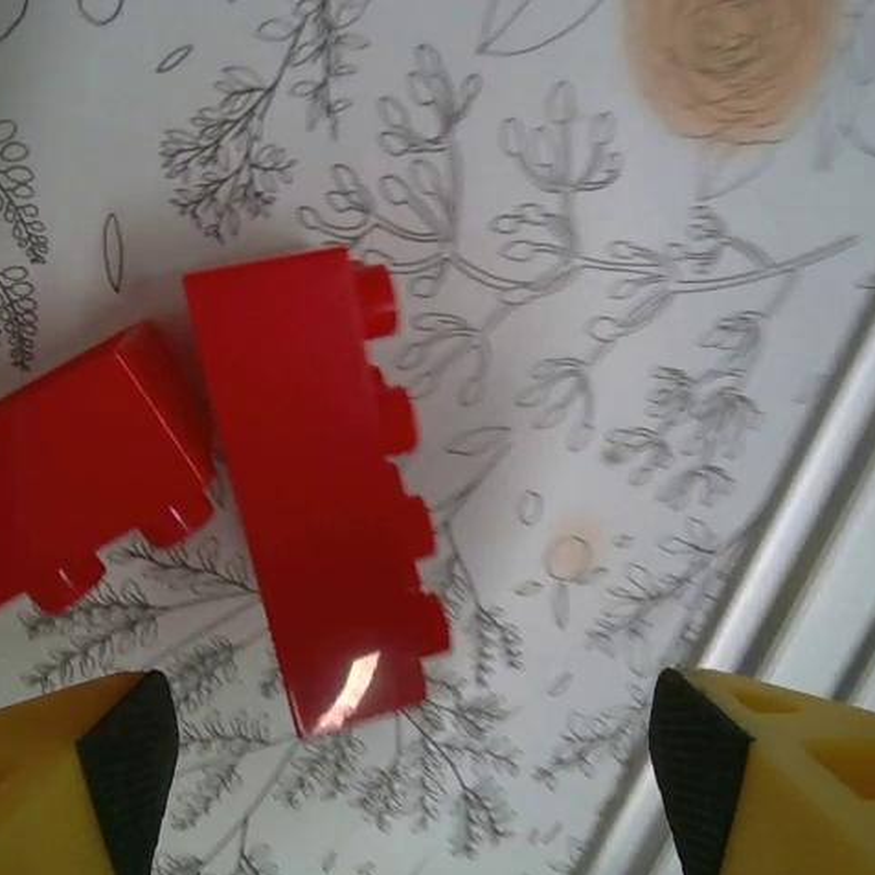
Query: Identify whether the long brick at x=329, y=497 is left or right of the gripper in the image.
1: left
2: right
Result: 1
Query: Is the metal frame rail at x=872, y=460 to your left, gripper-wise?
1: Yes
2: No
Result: 2
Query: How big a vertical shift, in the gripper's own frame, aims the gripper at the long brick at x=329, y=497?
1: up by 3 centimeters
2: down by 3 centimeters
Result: 1
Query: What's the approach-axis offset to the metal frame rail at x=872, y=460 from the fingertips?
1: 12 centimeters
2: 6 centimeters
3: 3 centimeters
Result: 2
